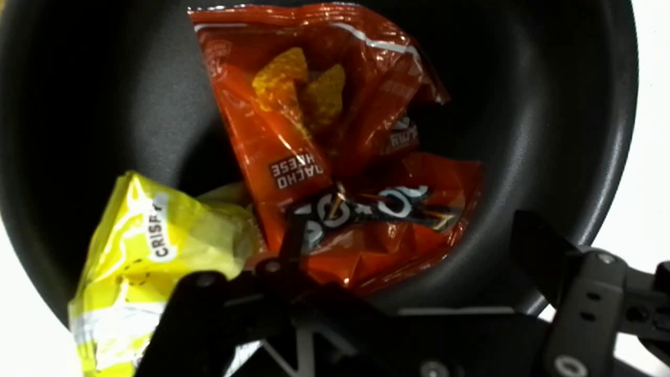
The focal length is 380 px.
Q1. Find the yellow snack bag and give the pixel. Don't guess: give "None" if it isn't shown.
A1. (138, 262)

